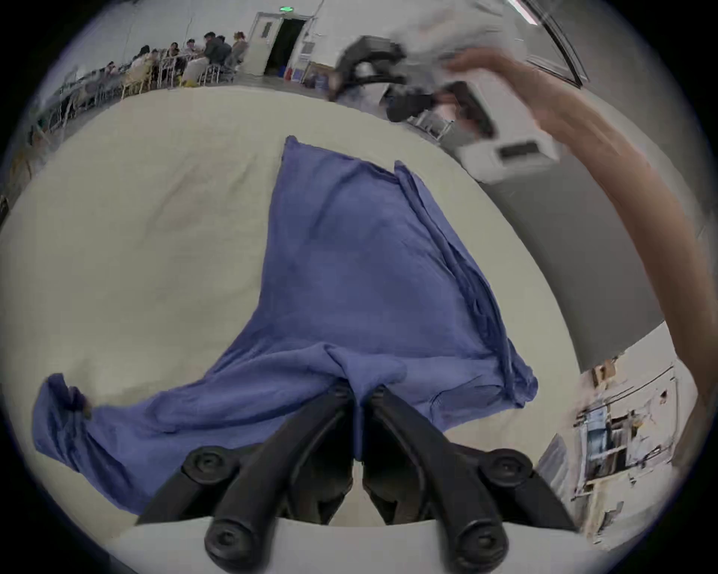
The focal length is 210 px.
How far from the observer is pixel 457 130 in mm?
972

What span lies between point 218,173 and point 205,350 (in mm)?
249

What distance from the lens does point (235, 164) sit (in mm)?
257

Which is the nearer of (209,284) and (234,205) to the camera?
(209,284)

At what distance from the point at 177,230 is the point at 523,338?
56.7 cm

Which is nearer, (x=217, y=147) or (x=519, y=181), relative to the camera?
(x=217, y=147)

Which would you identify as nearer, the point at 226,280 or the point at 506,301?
the point at 226,280

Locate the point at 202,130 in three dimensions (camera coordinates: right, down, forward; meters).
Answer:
(-0.327, -0.328, 0.280)

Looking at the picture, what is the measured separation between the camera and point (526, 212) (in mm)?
697

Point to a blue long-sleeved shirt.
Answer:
(361, 271)

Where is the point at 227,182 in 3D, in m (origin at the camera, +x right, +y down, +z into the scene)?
(-0.179, -0.144, 0.231)

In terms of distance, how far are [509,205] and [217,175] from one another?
106.8cm

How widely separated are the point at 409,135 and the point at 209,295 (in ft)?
3.786

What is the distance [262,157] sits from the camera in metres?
0.292

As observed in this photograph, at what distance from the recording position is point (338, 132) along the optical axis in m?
0.502

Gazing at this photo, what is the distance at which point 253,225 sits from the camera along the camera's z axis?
0.699ft

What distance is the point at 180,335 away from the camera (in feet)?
0.424

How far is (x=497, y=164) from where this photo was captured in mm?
792
